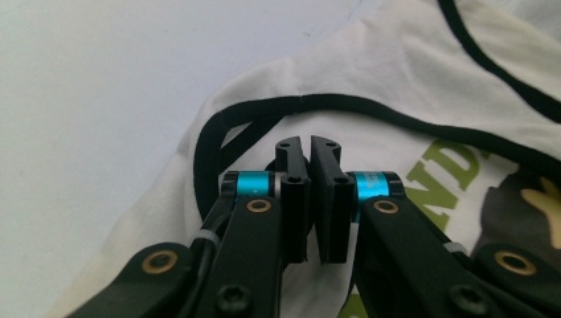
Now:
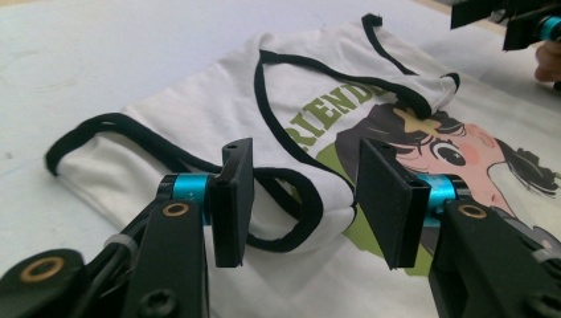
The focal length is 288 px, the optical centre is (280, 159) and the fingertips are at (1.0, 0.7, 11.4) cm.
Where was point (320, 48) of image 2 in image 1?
[373, 70]
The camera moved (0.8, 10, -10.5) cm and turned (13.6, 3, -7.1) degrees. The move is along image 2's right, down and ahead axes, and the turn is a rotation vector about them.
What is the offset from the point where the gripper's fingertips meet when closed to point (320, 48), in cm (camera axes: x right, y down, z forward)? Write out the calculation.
In image 1: (373, 70)
Lens distortion: small
With the camera's turn undone = (373, 70) rotated by (-13.6, -3, 7.1) degrees = (359, 152)
Parallax in y = 152 - 48 = 104 px
Pixels from centre = 152 - 159 = -7 px
Depth = (focal length * move down - pixels from centre * move ahead) / parallax = (288 * 10 - (-7) * (-10.5)) / 104 = (2880 - 73.5) / 104 = 2806.5 / 104 = 27.0 cm
Right of the camera = (x - centre x) * depth / focal length = (320 - 280) * 27.0 / 288 = 3.8 cm
Down from the camera = (y - centre y) * depth / focal length = (48 - 159) * 27.0 / 288 = -10.4 cm
Offset = (right, down, depth) - fingertips = (3.8, -10.4, 27.0) - (1.0, 0.7, 11.4) = (2.8, -11.1, 15.6) cm
Would the fingertips close on that exact spot? no
